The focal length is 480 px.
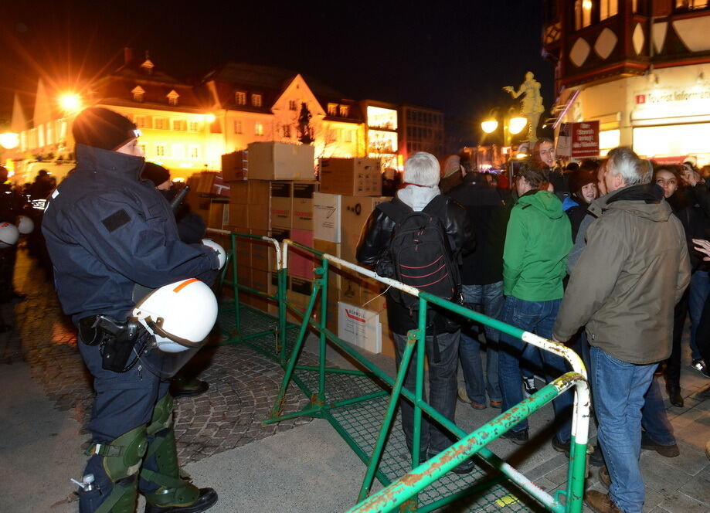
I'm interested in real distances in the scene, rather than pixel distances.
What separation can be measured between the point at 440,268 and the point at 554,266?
1178 millimetres

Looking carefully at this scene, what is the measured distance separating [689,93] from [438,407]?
537 inches

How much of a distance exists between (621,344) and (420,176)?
158 centimetres

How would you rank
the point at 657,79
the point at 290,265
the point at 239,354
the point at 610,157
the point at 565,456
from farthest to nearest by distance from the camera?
the point at 657,79, the point at 290,265, the point at 239,354, the point at 565,456, the point at 610,157

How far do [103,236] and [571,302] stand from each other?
8.26 feet

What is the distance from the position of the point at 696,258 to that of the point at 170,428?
4.61 m

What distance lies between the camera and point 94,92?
4291cm

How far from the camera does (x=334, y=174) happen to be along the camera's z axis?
6605 mm

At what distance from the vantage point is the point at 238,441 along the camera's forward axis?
12.8ft

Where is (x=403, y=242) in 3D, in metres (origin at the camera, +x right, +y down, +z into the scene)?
(0.32, -0.09, 3.16)

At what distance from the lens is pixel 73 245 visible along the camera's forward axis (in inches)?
96.1

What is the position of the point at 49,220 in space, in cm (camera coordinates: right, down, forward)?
(-158, -19, 251)

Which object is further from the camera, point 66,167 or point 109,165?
point 66,167

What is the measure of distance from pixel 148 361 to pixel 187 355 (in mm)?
200

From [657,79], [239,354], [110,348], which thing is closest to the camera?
[110,348]

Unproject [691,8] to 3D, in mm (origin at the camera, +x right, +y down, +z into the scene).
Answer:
(9002, -6638, 12922)

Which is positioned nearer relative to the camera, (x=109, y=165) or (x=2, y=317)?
(x=109, y=165)

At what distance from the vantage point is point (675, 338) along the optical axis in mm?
4320

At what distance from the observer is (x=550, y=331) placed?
3904 millimetres

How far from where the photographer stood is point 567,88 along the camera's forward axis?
16.1 meters

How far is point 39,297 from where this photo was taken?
9.30 meters

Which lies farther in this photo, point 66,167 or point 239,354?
point 66,167

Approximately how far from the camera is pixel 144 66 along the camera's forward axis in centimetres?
4578
